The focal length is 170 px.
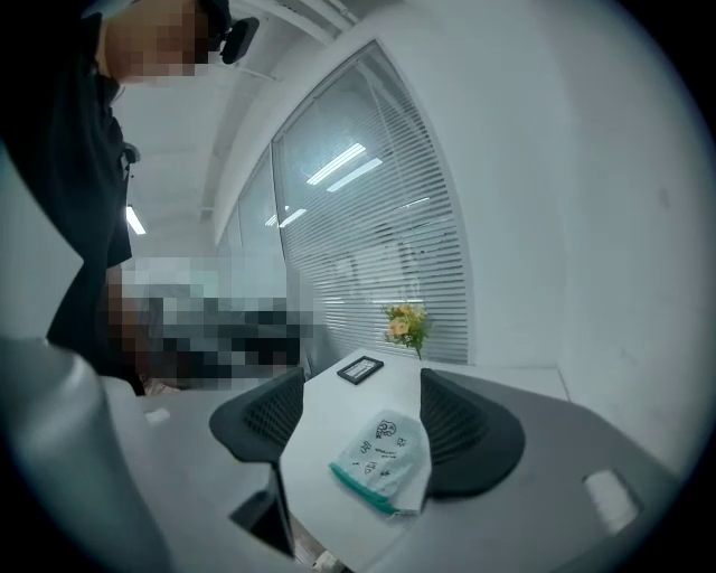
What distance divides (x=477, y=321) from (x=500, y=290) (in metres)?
0.128

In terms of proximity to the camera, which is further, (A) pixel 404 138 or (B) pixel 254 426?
(A) pixel 404 138

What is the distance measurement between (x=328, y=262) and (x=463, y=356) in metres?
0.781

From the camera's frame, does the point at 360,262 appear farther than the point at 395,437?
Yes

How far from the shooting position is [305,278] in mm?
1084

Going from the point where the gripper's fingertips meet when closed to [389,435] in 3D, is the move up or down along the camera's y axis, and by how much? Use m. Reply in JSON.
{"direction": "down", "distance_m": 0.250}

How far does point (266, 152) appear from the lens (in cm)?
119.9

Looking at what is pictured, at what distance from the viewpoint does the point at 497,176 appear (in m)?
0.365

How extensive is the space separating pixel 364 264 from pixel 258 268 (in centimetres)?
138.2

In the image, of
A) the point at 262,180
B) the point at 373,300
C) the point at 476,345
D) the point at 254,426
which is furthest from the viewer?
the point at 262,180

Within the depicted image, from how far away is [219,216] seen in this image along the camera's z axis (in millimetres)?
2467

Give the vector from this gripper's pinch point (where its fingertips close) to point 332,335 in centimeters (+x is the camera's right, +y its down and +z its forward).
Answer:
(-15.8, 24.5, 90.8)

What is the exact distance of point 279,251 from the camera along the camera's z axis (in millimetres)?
1260

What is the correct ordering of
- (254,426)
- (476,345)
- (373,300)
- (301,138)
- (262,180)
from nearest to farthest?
(254,426)
(476,345)
(373,300)
(301,138)
(262,180)

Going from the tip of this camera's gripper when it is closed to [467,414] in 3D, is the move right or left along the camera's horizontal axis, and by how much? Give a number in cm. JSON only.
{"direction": "right", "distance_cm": 4.7}

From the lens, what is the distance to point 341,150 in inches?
28.95

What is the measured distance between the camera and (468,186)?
43.0 centimetres

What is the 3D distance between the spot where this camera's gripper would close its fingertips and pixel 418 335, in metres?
0.511

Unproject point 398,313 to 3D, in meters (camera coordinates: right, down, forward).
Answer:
(0.145, 0.100, 0.609)

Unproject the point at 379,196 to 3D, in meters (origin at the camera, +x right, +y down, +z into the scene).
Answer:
(0.085, -0.381, 0.660)

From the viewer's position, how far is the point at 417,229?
59.0 cm

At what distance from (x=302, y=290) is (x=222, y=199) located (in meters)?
2.724

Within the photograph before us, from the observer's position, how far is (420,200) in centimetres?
56.4

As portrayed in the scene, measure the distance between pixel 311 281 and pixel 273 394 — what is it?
102.7cm

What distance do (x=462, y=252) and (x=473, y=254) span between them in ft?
0.119

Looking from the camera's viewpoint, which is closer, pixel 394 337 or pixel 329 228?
pixel 394 337

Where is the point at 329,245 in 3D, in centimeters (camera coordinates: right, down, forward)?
(-16.3, -22.4, 89.5)
